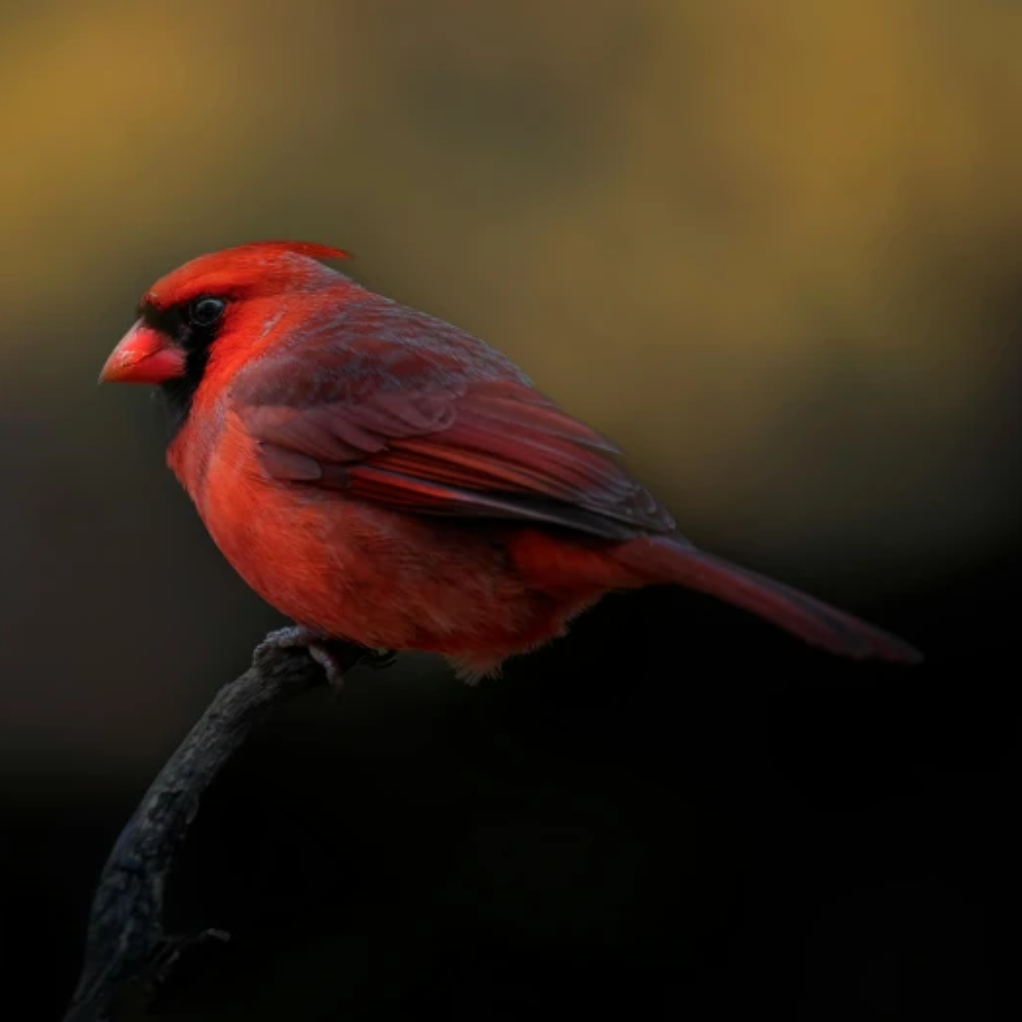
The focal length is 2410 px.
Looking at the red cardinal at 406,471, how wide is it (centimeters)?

Width-wise, the red cardinal at 406,471 comes in at 8.1 cm.

